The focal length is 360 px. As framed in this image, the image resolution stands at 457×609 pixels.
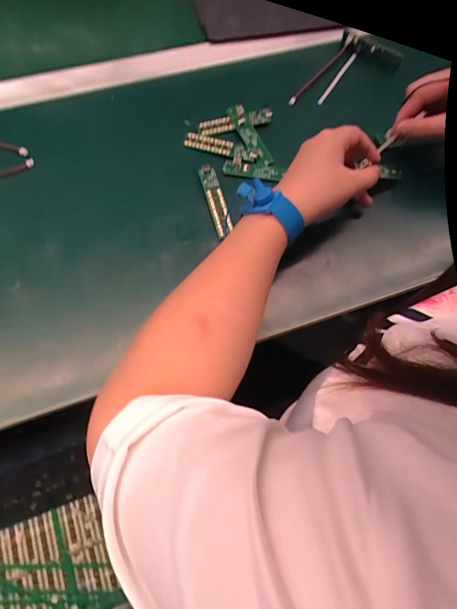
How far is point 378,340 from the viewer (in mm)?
256

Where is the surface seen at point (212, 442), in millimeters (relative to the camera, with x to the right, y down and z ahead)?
(-7, 65, 169)

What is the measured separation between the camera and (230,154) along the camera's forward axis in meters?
0.391

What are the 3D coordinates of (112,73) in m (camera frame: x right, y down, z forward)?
(-0.143, -0.286, 0.447)

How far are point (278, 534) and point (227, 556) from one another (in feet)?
0.064

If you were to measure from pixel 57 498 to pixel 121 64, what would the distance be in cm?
55.3

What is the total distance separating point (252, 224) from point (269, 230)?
1.6 cm

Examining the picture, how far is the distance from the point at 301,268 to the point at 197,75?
289 mm

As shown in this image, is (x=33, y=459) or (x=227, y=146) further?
(x=33, y=459)

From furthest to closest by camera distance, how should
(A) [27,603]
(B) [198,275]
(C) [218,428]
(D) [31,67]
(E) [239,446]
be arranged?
(D) [31,67] > (A) [27,603] > (B) [198,275] > (C) [218,428] > (E) [239,446]

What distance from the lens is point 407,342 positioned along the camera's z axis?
227mm

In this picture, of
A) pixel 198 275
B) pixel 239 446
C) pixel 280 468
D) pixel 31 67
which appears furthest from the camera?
pixel 31 67

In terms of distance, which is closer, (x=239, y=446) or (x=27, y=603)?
(x=239, y=446)

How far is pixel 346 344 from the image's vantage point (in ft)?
1.708

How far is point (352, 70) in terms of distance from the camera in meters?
0.456

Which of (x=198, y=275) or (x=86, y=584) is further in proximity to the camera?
(x=86, y=584)

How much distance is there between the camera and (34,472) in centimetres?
47.6

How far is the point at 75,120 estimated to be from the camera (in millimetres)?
423

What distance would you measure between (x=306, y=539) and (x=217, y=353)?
172mm

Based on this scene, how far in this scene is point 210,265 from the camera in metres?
0.297

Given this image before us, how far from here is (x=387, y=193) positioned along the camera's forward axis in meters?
0.384

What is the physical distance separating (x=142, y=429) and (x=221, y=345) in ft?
0.295

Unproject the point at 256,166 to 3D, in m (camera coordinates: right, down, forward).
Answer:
(0.030, -0.148, 0.388)
